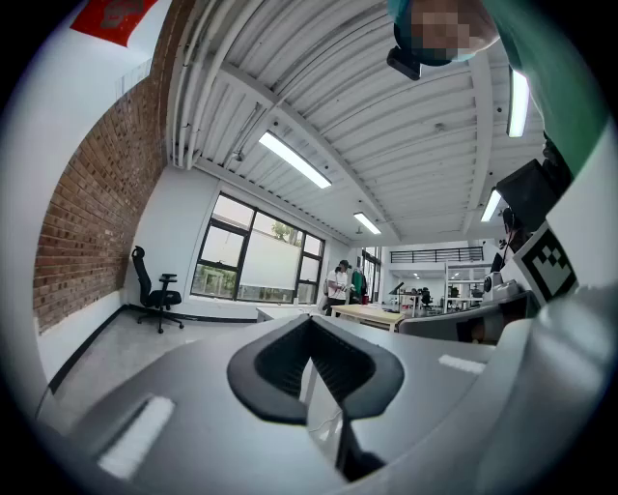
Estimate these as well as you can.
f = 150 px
**From where this photo was taken, how far away is pixel [247, 126]? Round it.**
5 feet

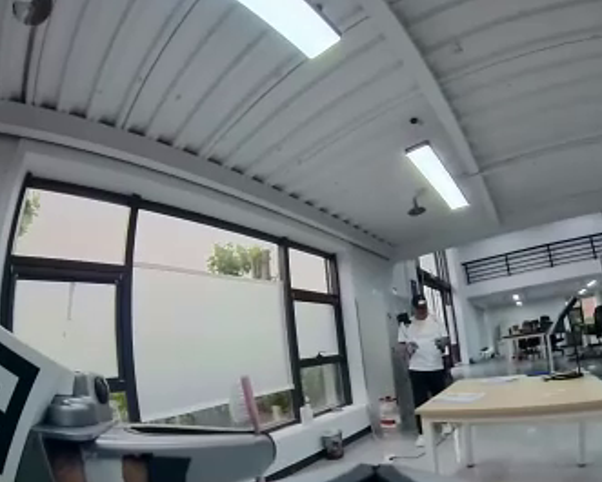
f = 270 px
**From where this photo was taken, how far away is pixel [493, 281]? Round it.**
13 feet

